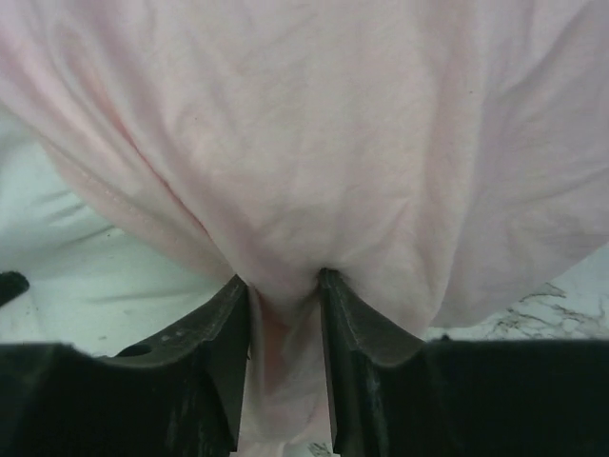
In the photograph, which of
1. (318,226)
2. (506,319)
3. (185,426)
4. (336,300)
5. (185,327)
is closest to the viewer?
(185,426)

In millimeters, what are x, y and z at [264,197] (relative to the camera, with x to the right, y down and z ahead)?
(-15, -11, 126)

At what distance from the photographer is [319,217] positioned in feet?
0.43

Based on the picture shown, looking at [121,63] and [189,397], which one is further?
[121,63]

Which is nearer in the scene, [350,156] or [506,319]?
[350,156]

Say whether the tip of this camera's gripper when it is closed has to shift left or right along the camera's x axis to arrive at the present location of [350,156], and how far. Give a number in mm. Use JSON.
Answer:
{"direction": "right", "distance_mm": 21}

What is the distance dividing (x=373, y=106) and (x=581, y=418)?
11.8cm

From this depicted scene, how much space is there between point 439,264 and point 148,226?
0.372 feet

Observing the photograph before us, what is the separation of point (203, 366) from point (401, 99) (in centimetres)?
10.8

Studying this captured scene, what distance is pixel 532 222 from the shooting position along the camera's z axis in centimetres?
15.7

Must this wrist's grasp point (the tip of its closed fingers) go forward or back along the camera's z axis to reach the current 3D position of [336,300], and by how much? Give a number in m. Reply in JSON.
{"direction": "back", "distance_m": 0.038}

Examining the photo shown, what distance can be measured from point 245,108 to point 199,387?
86mm

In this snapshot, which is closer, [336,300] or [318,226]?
[336,300]

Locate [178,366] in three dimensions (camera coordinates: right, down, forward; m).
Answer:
(-0.022, 0.023, 0.064)

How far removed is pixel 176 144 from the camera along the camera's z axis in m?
0.12

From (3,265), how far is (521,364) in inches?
7.65

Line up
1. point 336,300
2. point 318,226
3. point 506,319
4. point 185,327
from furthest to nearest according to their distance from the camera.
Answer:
point 506,319 → point 318,226 → point 336,300 → point 185,327

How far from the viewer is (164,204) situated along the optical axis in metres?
0.13

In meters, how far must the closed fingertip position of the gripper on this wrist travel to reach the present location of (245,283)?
0.03

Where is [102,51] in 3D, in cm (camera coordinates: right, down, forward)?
(-6.4, -5.6, 11.5)

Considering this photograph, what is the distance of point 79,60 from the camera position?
0.380ft

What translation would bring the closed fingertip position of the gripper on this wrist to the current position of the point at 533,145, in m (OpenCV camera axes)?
(0.098, -0.054, 0.001)

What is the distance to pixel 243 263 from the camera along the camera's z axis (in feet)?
0.43

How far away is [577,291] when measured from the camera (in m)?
0.26

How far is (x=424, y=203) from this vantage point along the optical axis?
5.70 inches

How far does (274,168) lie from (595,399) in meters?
0.11

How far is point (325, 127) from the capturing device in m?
0.13
